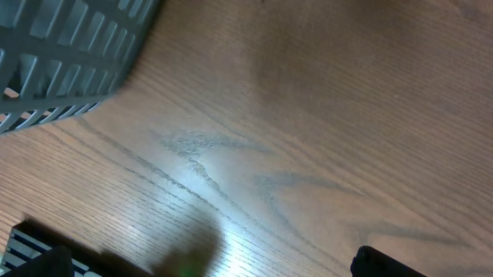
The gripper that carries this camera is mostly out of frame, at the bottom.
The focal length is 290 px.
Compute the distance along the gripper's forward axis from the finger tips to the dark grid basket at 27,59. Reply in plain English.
Ignoring sideways offset, the dark grid basket at 27,59 is ahead of the fingertips along the gripper's pointing direction by 8.8 centimeters.
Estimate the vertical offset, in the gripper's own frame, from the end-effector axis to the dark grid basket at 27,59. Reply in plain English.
For the arm to point straight at the dark grid basket at 27,59, its up/down shift in the gripper's own frame is 5.4 centimeters up.
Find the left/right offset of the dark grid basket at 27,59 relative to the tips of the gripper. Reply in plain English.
In the left-right direction, the dark grid basket at 27,59 is displaced from the claw by 9.5 centimeters left.
